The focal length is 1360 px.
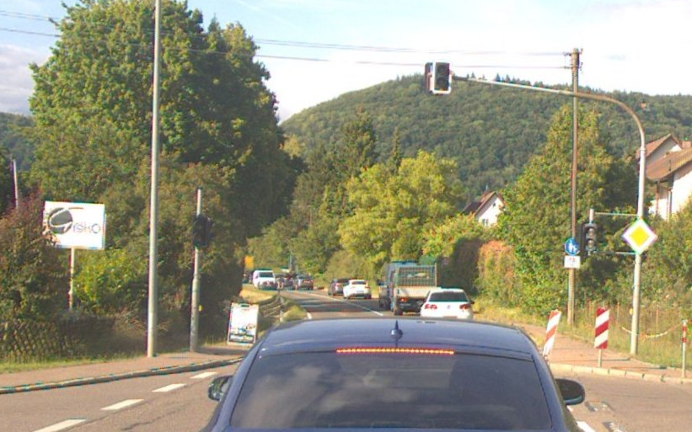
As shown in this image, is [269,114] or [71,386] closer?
[71,386]

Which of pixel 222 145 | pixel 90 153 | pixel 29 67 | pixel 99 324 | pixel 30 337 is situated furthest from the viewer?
pixel 29 67

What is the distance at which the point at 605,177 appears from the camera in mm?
54521

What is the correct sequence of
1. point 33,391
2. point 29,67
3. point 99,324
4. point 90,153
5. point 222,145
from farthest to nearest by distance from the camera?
point 29,67, point 222,145, point 90,153, point 99,324, point 33,391

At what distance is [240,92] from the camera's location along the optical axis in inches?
2874

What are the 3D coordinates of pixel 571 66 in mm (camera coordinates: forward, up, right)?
(51148, 5404, 8507)

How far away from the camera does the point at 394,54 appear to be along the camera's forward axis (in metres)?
49.5

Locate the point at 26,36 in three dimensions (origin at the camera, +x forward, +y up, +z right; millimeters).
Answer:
(46278, 5534, -10283)

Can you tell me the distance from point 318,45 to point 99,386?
27.2m

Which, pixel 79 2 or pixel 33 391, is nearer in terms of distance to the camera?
pixel 33 391

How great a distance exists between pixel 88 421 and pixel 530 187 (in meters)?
38.2

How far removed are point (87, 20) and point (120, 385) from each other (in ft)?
173

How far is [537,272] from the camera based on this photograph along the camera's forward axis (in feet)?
190

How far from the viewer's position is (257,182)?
72.5m

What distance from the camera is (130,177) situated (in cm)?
5639

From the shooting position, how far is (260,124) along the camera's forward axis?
73.2 metres

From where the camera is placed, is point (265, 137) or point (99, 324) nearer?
point (99, 324)

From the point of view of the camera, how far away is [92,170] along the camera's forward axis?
57657 millimetres

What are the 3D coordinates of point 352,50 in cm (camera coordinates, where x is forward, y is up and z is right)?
(4919, 560, 29)

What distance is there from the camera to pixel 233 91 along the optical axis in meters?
72.2

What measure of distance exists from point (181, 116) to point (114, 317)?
1404 inches

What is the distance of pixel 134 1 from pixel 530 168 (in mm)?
31167

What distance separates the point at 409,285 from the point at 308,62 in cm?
1996
